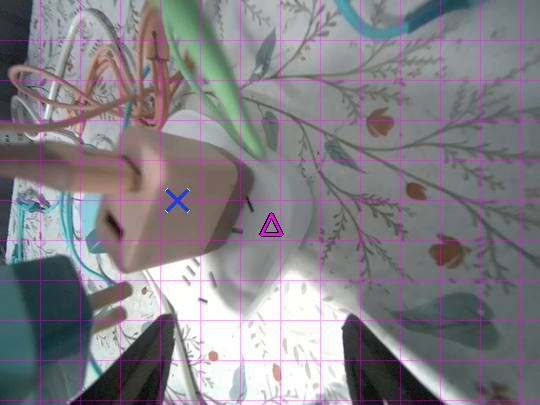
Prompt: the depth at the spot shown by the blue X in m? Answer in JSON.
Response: {"estimate_m": 0.069}

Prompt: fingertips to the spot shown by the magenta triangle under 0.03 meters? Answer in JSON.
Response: {"estimate": false}

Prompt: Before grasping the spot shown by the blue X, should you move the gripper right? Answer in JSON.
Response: {"estimate": false}

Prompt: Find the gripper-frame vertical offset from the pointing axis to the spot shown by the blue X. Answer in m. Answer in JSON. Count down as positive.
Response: {"down_m": -0.056}

